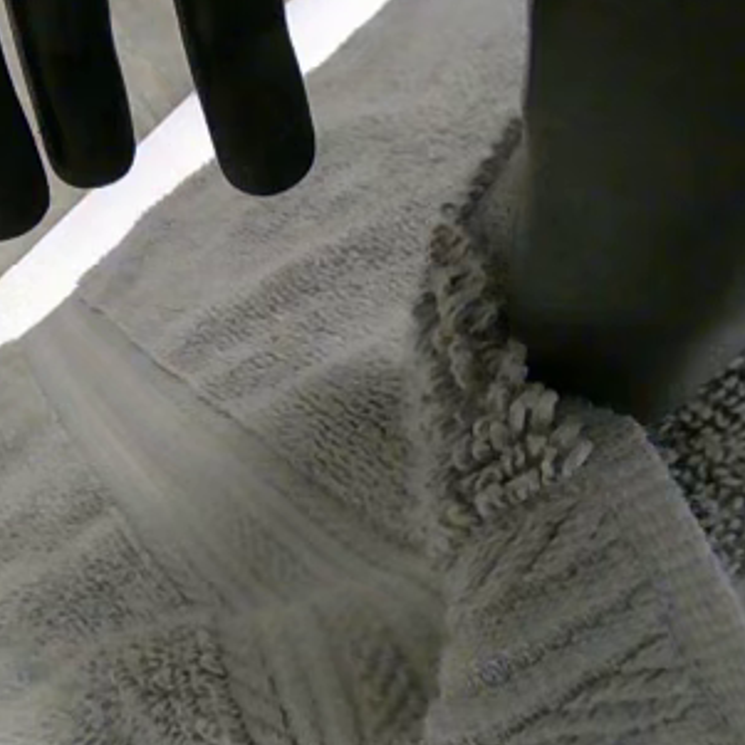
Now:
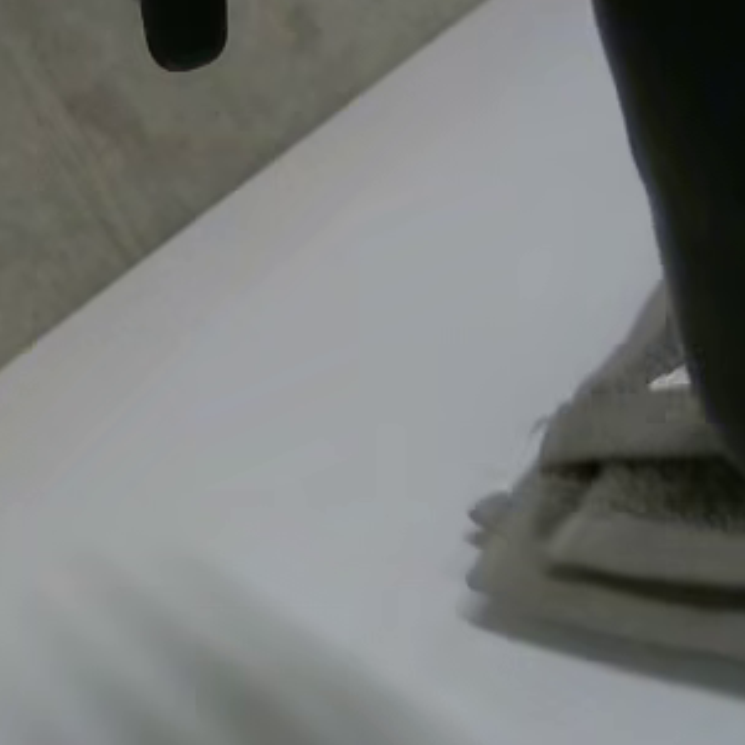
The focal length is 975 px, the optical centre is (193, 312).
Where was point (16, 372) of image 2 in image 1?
[35, 256]
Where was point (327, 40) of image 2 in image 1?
out of view
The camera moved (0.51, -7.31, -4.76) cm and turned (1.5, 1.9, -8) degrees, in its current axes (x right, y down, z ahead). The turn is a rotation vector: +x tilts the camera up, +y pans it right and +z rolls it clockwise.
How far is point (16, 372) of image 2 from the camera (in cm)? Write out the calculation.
In image 1: (35, 256)
Lens distortion: small
Corrected for the turn = (35, 256) rotated by (-1.5, -1.9, 8) degrees = (10, 257)
Parallax in y = 257 - 372 = -115 px
Pixels from centre = 257 - 312 = -55 px
Depth = (focal length · move down - pixels from centre · move ahead) / parallax = (975 · (-7.31) - (-55) · (-4.76)) / (-115) = (-7127.25 - 261.8) / (-115) = -7389.05 / (-115) = 64.3 cm
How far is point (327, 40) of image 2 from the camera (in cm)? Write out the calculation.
In image 1: out of view, so can't triangulate
Depth ≈ 76.0 cm
